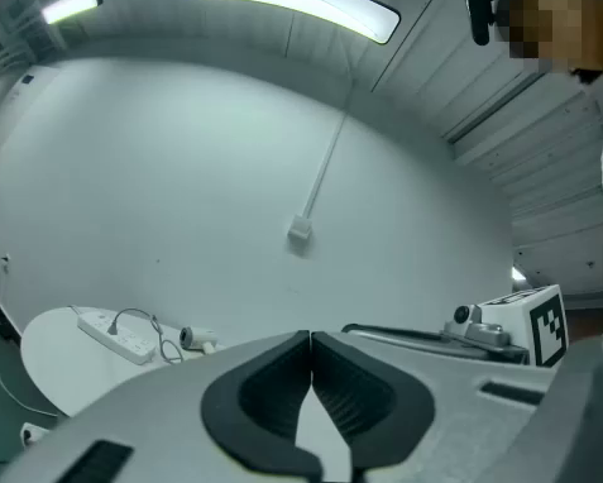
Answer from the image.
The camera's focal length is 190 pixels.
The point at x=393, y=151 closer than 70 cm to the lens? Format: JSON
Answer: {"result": false}
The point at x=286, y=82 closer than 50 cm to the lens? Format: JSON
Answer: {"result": false}
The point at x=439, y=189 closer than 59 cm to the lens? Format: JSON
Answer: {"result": false}
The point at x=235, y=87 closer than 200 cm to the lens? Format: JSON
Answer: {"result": true}
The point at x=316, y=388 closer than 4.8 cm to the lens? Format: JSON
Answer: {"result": false}
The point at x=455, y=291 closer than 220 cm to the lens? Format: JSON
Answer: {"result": true}
